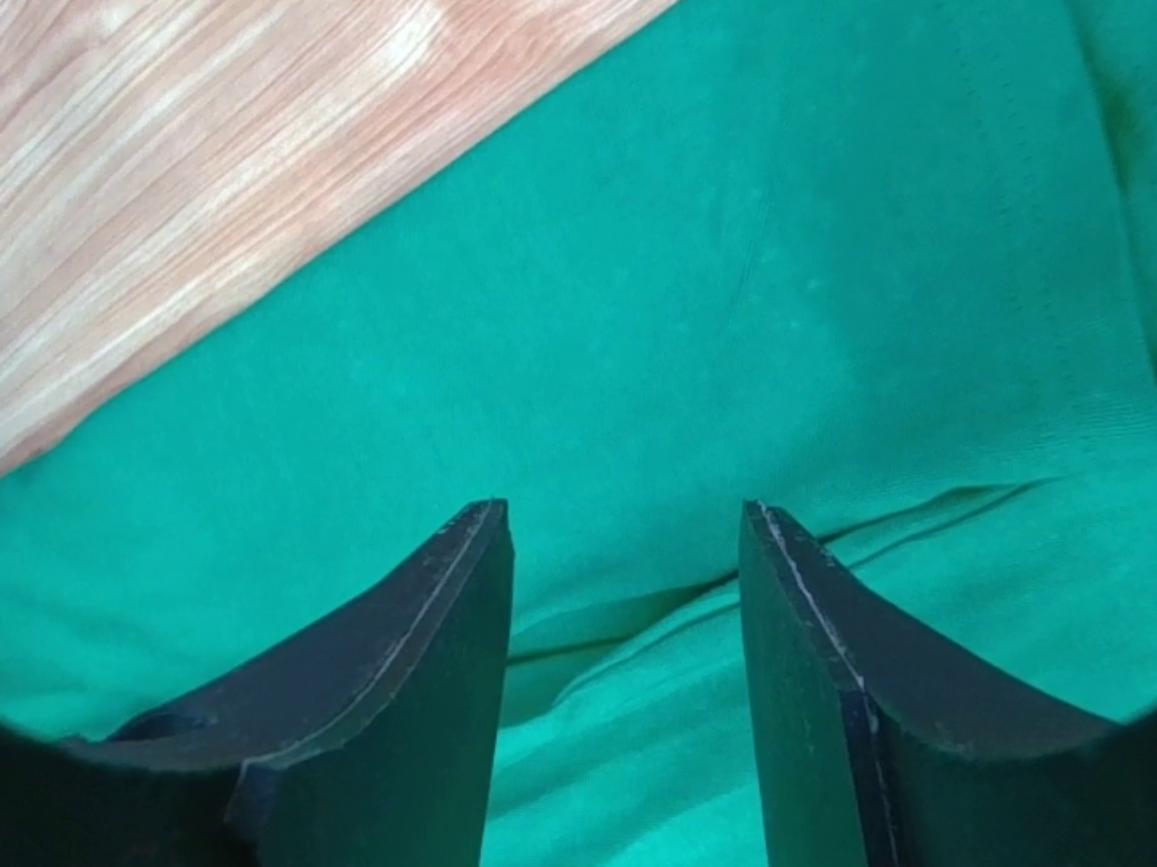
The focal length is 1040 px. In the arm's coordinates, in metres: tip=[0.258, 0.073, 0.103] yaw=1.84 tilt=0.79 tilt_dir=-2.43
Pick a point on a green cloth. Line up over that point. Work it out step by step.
Green cloth: pixel (875, 270)
Where the gripper would land: (784, 420)
Offset right in the image ≈ 0.019 m
Offset up in the image ≈ 0.033 m
Image right, in the arm's axes = (cos(yaw), sin(yaw)) = (cos(1.84), sin(1.84)) = (-0.266, 0.964)
Image up, in the arm's axes = (-sin(yaw), cos(yaw)) = (-0.964, -0.266)
Move = offset right * image right + offset up * image up = 0.019 * (-0.266, 0.964) + 0.033 * (-0.964, -0.266) = (-0.037, 0.010) m
Target = tip + move = (0.258, 0.073) + (-0.037, 0.010) = (0.221, 0.083) m
Distance to move = sqrt((-0.037)^2 + 0.010^2) = 0.038 m
Lined up before the move (within 0.02 m)? 0.038 >= 0.02, so no
